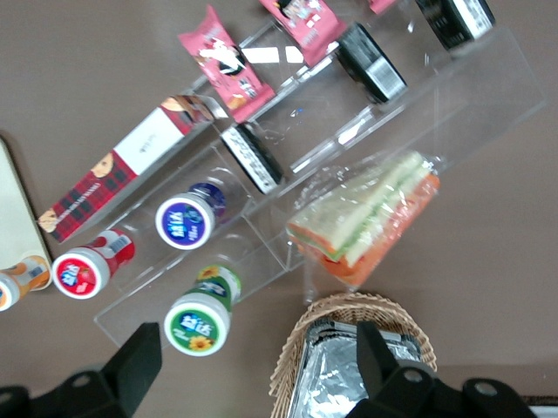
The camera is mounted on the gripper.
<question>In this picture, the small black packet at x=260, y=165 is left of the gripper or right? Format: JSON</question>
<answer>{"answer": "left"}</answer>
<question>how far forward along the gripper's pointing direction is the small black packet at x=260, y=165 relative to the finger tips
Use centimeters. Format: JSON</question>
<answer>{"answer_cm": 19.4}</answer>
